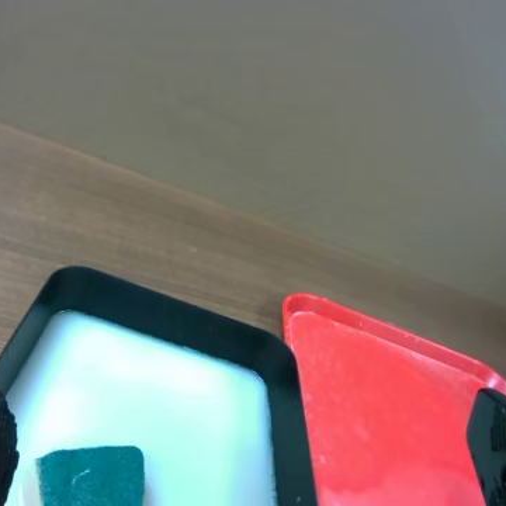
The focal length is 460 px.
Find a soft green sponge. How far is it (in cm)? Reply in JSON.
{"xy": [90, 477], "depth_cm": 21.3}
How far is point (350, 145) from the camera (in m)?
0.607
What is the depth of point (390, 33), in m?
0.536
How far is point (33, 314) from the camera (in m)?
0.292
